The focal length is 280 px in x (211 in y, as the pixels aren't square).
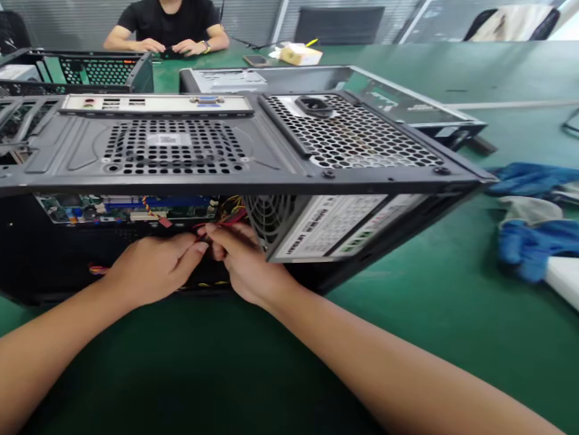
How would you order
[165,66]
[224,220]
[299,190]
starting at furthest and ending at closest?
1. [165,66]
2. [224,220]
3. [299,190]

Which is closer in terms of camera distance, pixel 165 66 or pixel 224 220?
pixel 224 220

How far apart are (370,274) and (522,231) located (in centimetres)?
24.1

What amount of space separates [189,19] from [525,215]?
148.1 cm

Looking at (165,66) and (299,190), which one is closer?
(299,190)

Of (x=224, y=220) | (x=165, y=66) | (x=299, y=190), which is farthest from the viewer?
(x=165, y=66)

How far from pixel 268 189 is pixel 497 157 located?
2.593 ft

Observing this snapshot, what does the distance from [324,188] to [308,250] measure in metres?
0.11

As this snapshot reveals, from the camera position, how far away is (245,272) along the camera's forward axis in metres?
0.31

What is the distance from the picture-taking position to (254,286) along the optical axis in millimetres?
318

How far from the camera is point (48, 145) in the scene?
0.412 ft

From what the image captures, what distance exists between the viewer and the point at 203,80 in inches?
19.86

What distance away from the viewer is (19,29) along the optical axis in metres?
0.96

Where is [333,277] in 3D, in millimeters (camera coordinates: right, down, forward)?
(35, 75, 331)

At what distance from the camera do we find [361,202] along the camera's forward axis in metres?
0.21

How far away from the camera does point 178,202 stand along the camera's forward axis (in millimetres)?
353

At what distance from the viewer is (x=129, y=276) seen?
0.26 meters

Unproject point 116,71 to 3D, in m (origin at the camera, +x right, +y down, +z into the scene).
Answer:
(-0.417, -0.502, 0.567)

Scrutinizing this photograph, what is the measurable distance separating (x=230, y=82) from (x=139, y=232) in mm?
434

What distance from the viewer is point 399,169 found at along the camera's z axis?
0.642 feet

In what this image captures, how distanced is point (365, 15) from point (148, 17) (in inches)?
44.51

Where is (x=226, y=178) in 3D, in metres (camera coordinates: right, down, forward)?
(-0.032, -0.027, 0.152)
